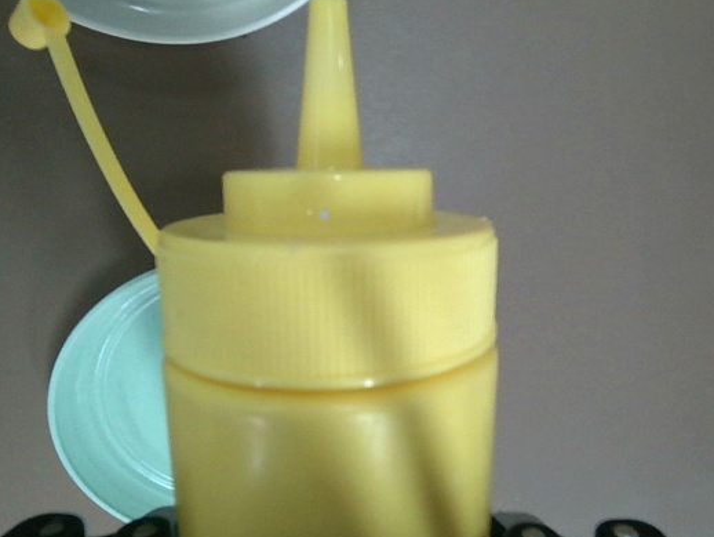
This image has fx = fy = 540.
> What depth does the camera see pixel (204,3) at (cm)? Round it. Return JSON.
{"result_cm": 24}
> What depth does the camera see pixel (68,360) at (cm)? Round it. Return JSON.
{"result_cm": 28}
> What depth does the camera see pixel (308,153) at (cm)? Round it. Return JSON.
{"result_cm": 15}
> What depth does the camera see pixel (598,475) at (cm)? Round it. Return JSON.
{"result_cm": 42}
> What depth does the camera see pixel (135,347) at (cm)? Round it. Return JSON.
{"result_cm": 30}
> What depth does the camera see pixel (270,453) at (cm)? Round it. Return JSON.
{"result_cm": 7}
